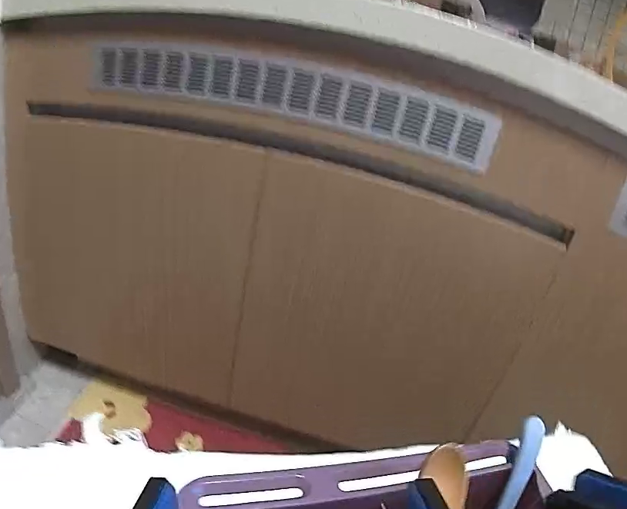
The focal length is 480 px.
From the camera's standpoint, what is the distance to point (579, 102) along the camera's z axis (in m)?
0.509

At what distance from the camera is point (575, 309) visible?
2.107ft

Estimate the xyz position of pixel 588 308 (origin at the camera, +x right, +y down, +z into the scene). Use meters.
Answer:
(0.418, 0.060, 0.635)

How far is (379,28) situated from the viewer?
535 millimetres

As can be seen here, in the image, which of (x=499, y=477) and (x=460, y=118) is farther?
(x=460, y=118)

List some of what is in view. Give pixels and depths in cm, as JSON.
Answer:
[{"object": "purple utensil caddy", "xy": [249, 484], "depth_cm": 17.7}]

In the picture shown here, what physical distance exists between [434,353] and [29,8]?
86.8 centimetres

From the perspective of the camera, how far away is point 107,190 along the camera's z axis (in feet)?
2.417

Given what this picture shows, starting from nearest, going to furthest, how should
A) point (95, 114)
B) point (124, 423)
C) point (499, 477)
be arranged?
point (499, 477)
point (95, 114)
point (124, 423)

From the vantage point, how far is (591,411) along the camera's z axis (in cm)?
70.1

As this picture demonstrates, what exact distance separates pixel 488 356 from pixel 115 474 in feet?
1.979

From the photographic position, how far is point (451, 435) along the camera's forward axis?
792 mm

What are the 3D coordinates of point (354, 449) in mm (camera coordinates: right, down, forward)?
(82, 372, 858)

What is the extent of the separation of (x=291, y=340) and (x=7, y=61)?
71.8cm

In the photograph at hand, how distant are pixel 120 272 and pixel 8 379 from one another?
412 mm

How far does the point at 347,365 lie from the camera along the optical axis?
776 millimetres

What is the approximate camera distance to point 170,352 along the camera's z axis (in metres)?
0.859

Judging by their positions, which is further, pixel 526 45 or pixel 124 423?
pixel 124 423
